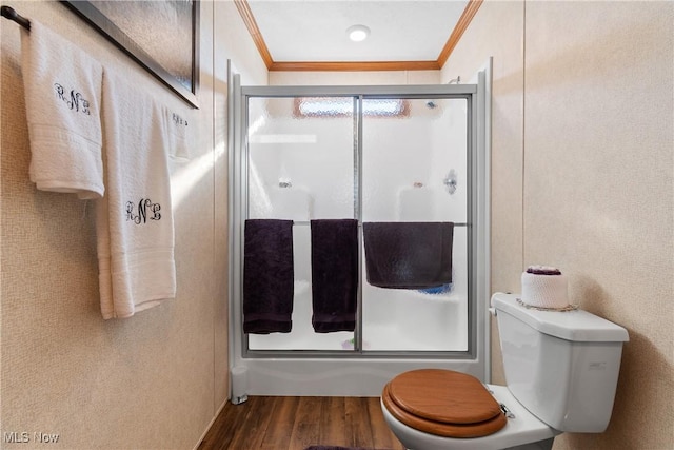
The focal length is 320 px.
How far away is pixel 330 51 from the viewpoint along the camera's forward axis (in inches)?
99.7

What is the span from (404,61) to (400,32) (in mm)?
484

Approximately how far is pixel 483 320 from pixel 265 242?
1348 mm

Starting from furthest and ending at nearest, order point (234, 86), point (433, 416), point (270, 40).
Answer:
point (270, 40) → point (234, 86) → point (433, 416)

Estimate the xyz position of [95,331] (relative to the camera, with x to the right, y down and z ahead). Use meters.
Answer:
(-0.63, 0.28, 0.82)

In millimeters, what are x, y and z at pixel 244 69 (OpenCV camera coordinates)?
(-613, -1037, 2096)

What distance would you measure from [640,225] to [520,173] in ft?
2.12

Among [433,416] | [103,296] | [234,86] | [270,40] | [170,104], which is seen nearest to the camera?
[103,296]

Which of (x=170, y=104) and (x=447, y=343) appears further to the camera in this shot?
(x=447, y=343)

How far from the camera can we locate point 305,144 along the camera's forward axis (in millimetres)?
1914

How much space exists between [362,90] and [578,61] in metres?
1.08

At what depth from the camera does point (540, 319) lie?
3.11ft

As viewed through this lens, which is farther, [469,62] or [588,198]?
[469,62]

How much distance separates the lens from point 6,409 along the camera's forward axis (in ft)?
1.97

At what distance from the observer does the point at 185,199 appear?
4.31ft

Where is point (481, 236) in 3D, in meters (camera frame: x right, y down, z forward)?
(0.84, 0.07, 1.83)

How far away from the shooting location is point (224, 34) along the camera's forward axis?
1728 mm

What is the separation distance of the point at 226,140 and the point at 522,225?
158cm

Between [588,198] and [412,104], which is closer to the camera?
[588,198]

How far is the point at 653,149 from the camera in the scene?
0.80 meters

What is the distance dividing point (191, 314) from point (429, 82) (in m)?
2.57

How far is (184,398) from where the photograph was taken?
1.30 metres

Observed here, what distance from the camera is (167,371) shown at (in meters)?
1.17
